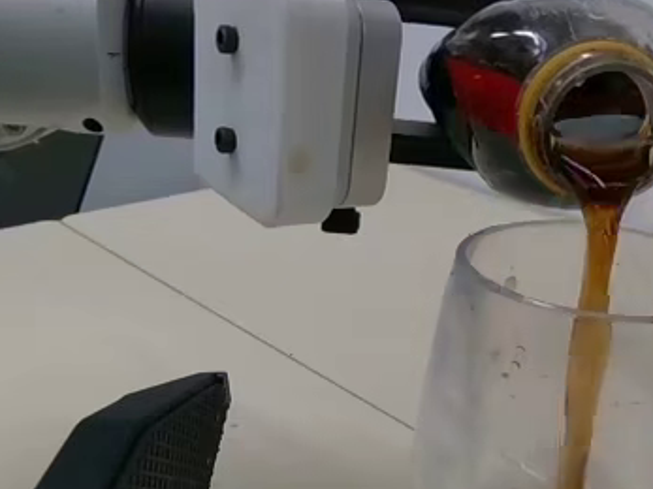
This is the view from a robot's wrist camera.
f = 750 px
camera-to-point at (119, 76) distance: 8.2 inches.
the point at (96, 488) / the point at (303, 179) distance: 4.0 inches.
the point at (303, 179) camera depth: 6.3 inches.
farther one between the point at (228, 301) and the point at (238, 175): The point at (228, 301).
